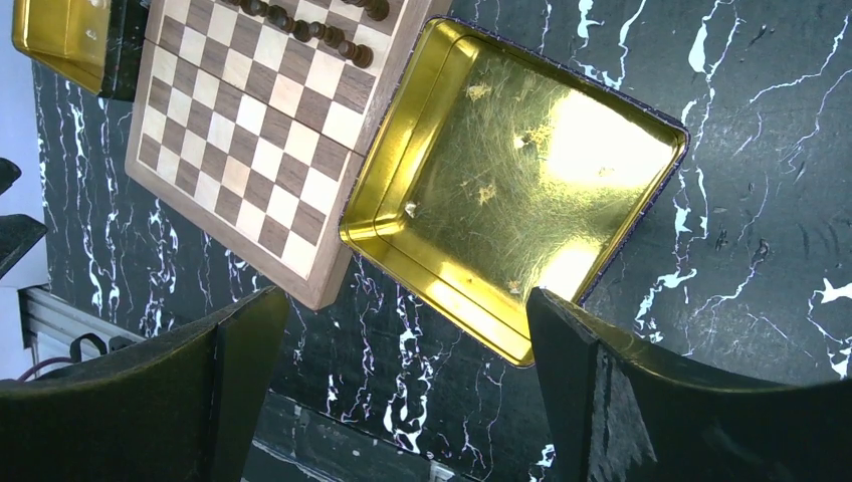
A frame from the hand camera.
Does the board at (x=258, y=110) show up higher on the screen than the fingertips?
Yes

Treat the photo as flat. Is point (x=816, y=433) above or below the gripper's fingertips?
Below

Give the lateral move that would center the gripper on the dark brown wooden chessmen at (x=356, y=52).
Left by 4.0 centimetres

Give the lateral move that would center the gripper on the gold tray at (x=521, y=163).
Right by 7.6 centimetres

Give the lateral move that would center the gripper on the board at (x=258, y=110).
Left by 13.4 centimetres

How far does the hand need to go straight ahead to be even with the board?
24.9 centimetres

